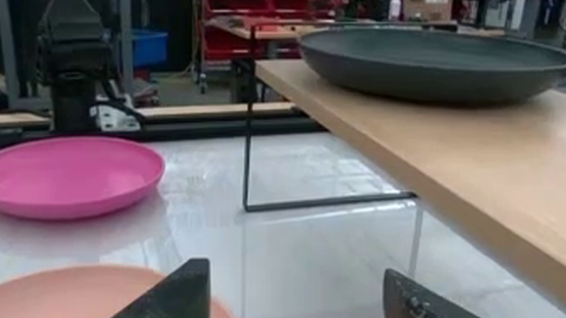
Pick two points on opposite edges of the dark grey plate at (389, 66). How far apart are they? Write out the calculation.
True size: about 16.7 cm
Opposite edges: (304, 54), (562, 80)
Size in the image = sqrt((562 - 304)^2 + (80 - 54)^2) = 259 px
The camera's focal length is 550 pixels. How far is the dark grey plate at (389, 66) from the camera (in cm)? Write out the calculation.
Depth = focal length * true size / size in the image = 550 * 16.7 / 259 = 35.5 cm
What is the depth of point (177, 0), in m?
3.734
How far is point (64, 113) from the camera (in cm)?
69.0
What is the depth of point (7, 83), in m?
2.605
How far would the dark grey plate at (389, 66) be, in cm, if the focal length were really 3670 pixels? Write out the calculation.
Depth = focal length * true size / size in the image = 3670 * 16.7 / 259 = 236.6 cm
